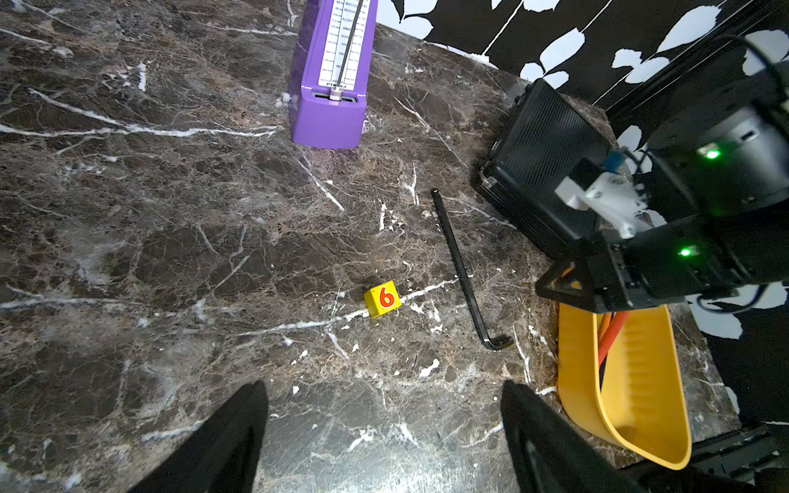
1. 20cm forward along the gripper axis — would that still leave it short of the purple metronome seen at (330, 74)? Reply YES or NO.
YES
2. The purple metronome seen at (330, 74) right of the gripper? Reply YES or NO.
NO
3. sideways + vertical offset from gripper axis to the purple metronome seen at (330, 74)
6.5cm left, then 10.3cm up
